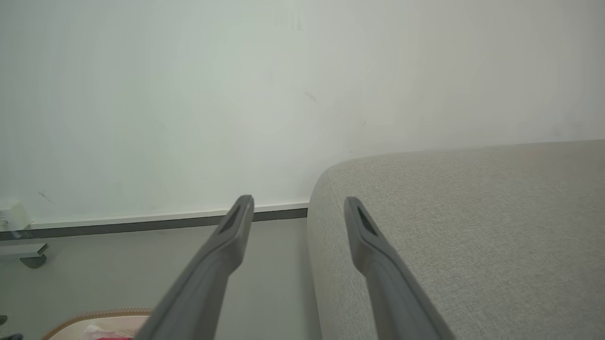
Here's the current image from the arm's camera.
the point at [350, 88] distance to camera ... 25.2 in
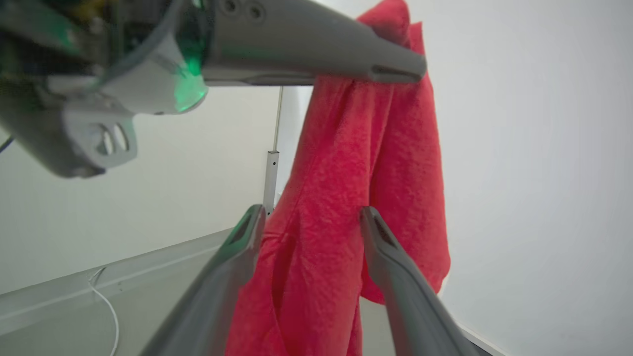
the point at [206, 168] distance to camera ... 29.4 in
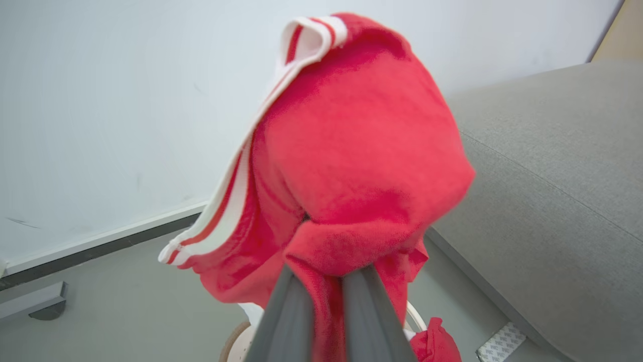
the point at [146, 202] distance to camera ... 25.4 in
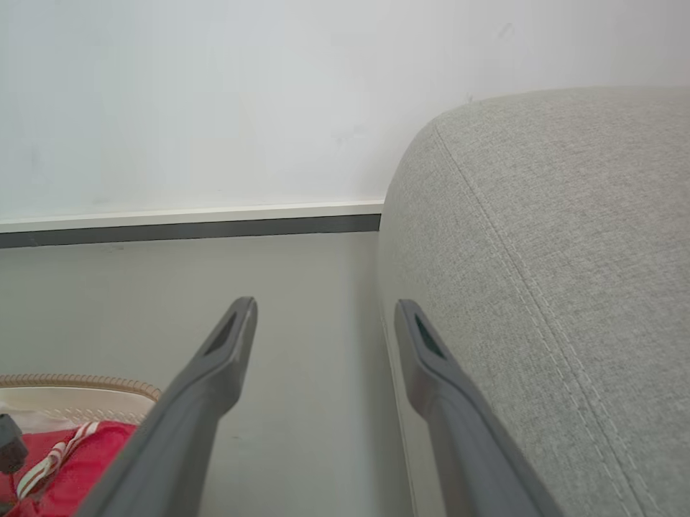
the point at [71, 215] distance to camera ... 27.2 in
